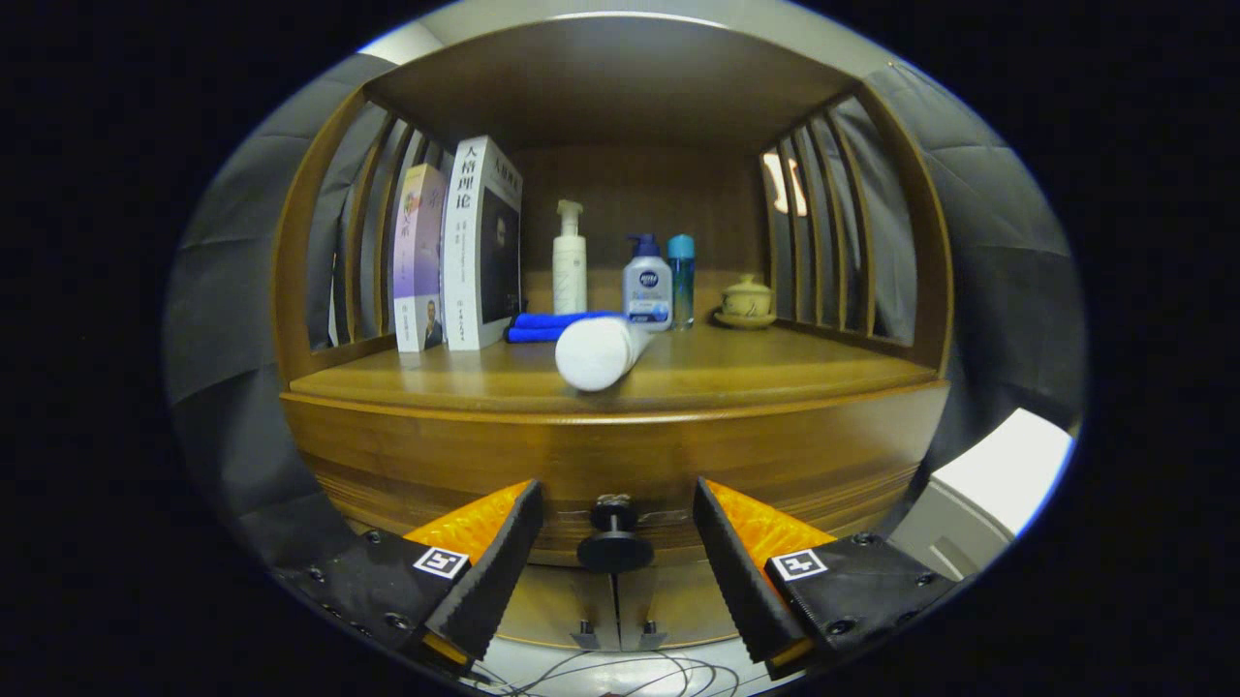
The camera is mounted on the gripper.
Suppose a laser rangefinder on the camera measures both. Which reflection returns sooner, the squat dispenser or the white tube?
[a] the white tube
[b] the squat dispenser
a
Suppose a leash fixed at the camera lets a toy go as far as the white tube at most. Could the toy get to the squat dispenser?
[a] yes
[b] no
b
